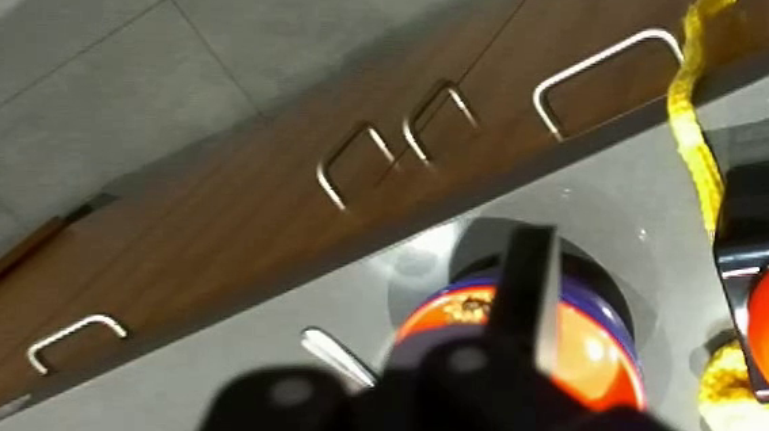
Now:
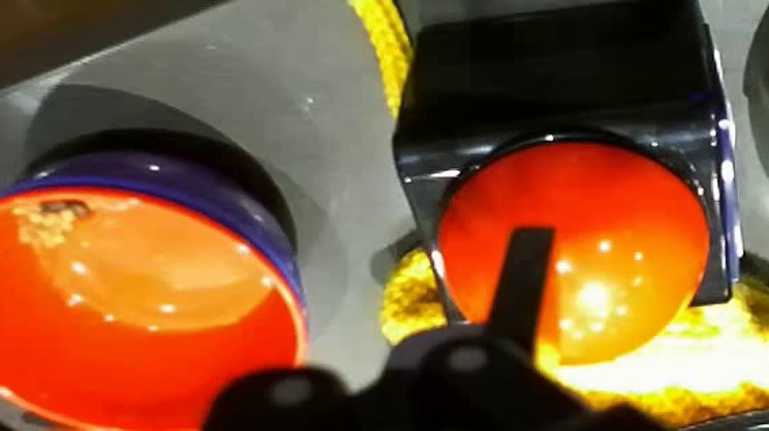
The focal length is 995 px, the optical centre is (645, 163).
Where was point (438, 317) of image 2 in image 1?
[743, 398]
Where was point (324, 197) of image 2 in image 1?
[656, 302]
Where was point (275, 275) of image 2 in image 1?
[623, 356]
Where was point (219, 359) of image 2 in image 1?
hidden
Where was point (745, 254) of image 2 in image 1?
out of view
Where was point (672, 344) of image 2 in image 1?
out of view
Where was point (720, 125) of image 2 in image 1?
out of view
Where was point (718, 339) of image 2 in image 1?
out of view
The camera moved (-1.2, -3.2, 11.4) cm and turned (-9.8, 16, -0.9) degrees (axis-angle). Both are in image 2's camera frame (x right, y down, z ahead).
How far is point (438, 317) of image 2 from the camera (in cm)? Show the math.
Match in image 1: (743, 398)
Lens distortion: small
With the camera's turn undone = (743, 398) rotated by (9.8, -16, 0.9) degrees = (461, 224)
Disparity in y = 224 - 317 = -93 px
Pixels from centre = 224 - 163 = 61 px
Depth = (focal length · move down - pixels from centre · move ahead) / disparity = (995 · (-3.2) - 61 · 11.4) / (-93) = (-3184 - 695.4) / (-93) = -3879.4 / (-93) = 41.7 cm
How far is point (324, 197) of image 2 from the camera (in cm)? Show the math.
Match in image 1: (656, 302)
Lens distortion: small
With the camera's turn undone = (656, 302) rotated by (9.8, -16, 0.9) degrees = (371, 130)
Disparity in y = 130 - 197 = -67 px
Pixels from centre = 130 - 163 = -33 px
Depth = (focal length · move down - pixels from centre · move ahead) / disparity = (995 · (-3.2) - (-33) · 11.4) / (-67) = (-3184 - (-376.2)) / (-67) = -2807.8 / (-67) = 41.9 cm
